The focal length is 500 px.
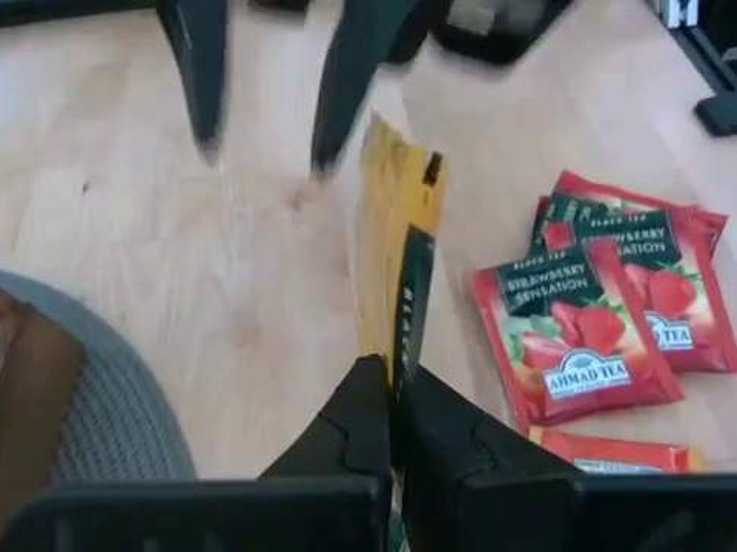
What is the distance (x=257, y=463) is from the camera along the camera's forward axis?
0.663 ft

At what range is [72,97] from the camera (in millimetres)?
331

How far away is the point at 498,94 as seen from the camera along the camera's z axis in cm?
31.7

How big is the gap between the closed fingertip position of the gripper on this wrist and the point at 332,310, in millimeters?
131

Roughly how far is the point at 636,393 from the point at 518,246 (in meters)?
0.086

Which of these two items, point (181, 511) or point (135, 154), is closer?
point (181, 511)

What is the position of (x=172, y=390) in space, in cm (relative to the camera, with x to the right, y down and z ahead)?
(-8.9, 5.2, 21.9)

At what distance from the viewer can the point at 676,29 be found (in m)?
0.345

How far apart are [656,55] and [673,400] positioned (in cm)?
23.7

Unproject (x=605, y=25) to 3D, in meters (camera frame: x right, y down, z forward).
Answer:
(0.161, -0.171, 0.349)

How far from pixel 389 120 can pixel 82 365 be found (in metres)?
0.218

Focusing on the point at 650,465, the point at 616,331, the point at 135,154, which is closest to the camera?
the point at 650,465

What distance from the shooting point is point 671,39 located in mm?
340

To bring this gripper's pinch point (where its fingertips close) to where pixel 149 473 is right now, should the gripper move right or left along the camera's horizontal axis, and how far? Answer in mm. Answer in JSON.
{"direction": "left", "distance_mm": 93}

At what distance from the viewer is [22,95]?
33.4 centimetres

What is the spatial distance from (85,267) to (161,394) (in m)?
0.092

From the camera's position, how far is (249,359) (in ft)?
0.742

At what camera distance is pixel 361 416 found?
75 mm

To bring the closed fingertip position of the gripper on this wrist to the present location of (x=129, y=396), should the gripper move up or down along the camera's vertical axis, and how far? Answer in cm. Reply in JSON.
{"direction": "down", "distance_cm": 3.4}

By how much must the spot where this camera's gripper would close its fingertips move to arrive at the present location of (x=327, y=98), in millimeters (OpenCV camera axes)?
(-12, -61, 6)

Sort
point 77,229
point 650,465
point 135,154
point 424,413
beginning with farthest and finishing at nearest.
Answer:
1. point 135,154
2. point 77,229
3. point 650,465
4. point 424,413

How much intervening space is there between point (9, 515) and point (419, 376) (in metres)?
0.179

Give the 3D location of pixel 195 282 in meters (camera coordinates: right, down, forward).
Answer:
(-0.089, 0.004, 0.249)

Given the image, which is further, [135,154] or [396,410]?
[135,154]

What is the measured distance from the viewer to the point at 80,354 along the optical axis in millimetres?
222

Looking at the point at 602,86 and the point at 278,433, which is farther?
the point at 602,86
